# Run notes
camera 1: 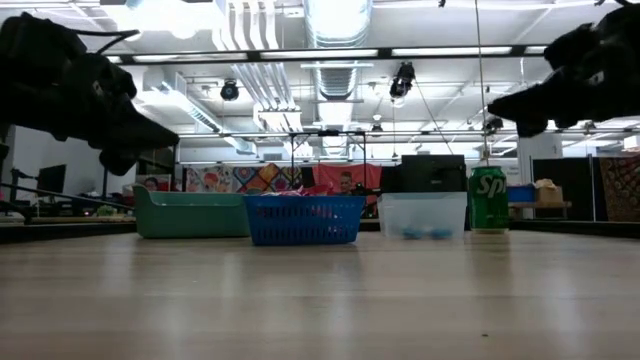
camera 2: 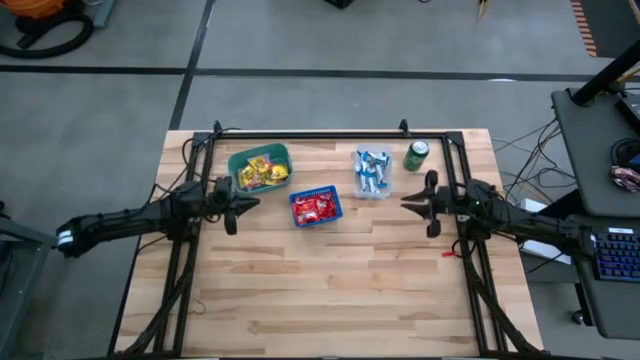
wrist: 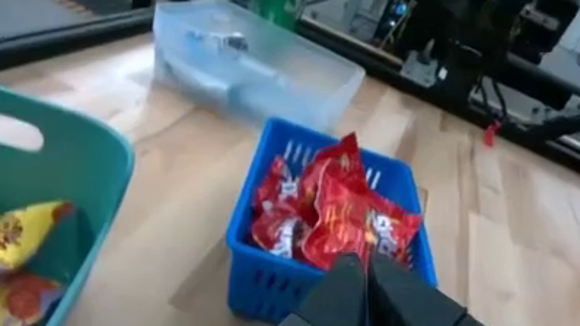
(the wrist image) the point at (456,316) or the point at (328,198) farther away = point at (328,198)
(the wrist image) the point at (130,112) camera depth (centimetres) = 40.5
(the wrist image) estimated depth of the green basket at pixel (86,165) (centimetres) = 23.0
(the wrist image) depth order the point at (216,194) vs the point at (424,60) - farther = point at (424,60)
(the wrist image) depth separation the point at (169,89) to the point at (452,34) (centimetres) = 21.5
